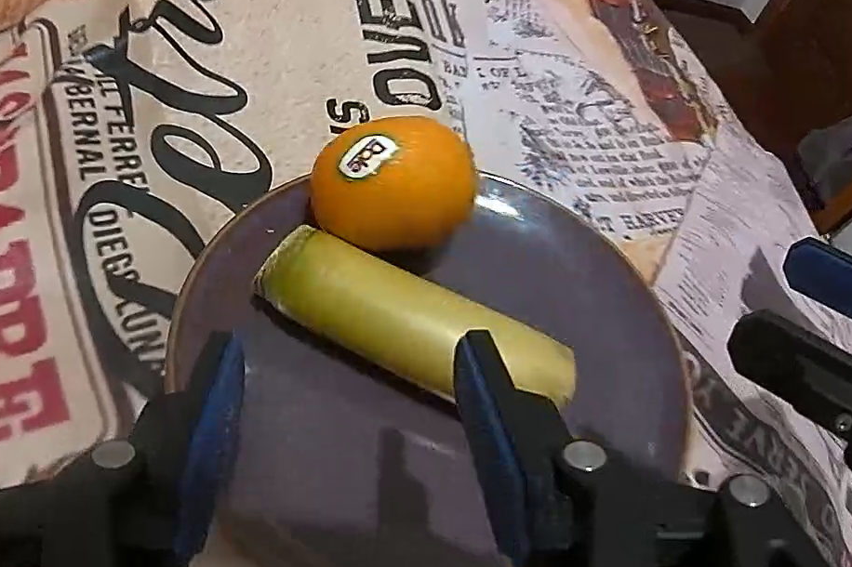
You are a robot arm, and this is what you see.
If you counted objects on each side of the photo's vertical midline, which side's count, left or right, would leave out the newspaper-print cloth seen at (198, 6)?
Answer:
right
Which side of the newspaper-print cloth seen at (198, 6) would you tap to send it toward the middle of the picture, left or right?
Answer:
left
